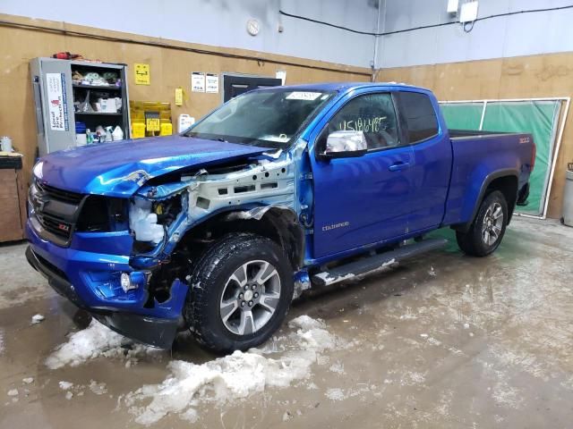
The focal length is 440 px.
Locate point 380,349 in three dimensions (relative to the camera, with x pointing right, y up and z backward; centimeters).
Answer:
(66, -95, -305)

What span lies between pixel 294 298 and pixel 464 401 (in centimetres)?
164

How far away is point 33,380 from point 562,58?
8.26 meters

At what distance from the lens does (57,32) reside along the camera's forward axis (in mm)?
5648

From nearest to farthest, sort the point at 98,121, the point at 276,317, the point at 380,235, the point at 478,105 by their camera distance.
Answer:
1. the point at 276,317
2. the point at 380,235
3. the point at 98,121
4. the point at 478,105

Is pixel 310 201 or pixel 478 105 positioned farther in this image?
pixel 478 105

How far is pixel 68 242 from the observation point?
248 centimetres

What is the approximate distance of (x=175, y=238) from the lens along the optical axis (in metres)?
2.45

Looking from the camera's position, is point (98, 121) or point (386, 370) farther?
point (98, 121)

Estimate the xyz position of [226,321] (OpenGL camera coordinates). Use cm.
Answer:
(-38, -68, -276)

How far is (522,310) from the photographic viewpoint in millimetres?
3770

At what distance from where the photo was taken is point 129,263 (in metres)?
2.37

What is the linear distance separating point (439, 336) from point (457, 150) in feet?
6.24

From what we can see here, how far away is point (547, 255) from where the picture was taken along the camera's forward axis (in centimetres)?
536

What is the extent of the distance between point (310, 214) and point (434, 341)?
131cm

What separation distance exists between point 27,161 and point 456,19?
309 inches

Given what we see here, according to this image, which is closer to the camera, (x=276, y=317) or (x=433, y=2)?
(x=276, y=317)

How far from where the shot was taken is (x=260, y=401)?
8.04 feet

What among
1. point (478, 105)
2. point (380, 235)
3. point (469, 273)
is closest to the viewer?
point (380, 235)

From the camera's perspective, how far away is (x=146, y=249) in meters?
2.44

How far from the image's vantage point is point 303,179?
3039 mm

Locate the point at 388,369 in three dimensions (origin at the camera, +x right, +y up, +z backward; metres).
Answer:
(0.66, -1.01, -2.82)

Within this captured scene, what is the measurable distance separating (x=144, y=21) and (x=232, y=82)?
5.57ft
